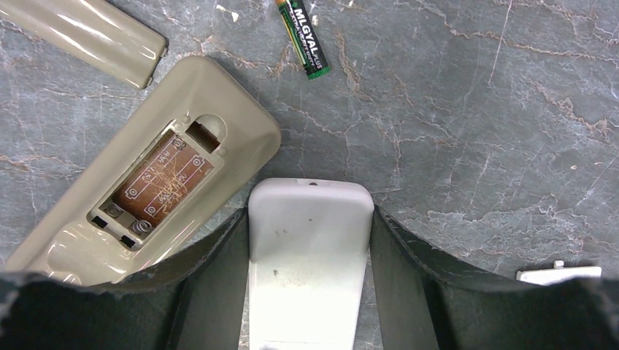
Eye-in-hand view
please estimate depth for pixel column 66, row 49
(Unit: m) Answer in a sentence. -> Pixel column 66, row 49 is at a depth of 0.119 m.
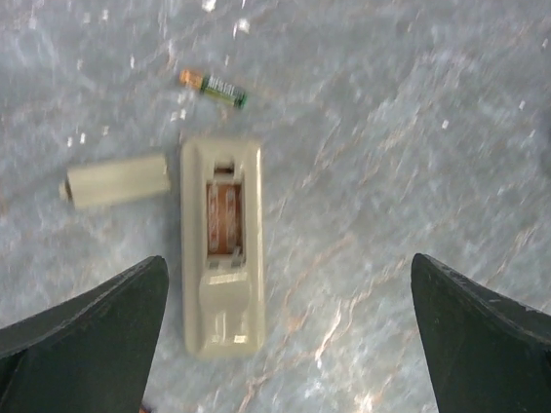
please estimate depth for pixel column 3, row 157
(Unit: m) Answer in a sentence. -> Pixel column 3, row 157 is at a depth of 0.247 m.
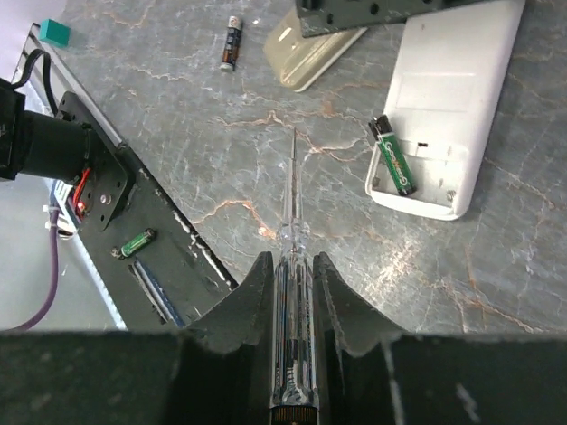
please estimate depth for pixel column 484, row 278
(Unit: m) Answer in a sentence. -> Pixel column 484, row 278 is at a depth of 0.183 m.
